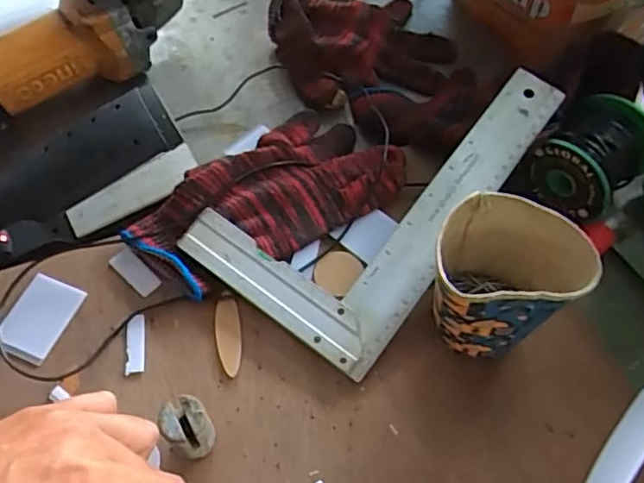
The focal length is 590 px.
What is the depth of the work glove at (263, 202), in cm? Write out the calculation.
Opposite edges: (155, 274), (397, 146)
Physical span ~ 20.0 cm
Apparent span = sqrt((397 - 155)**2 + (274 - 146)**2) = 274 px
Distance from the camera = focal length * physical span / apparent span = 590 * 20.0 / 274 = 43.1 cm
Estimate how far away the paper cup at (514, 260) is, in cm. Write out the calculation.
Opposite edges: (435, 274), (602, 274)
Physical span ~ 9.9 cm
Apparent span = 602 - 435 = 167 px
Distance from the camera = focal length * physical span / apparent span = 590 * 9.9 / 167 = 35.0 cm
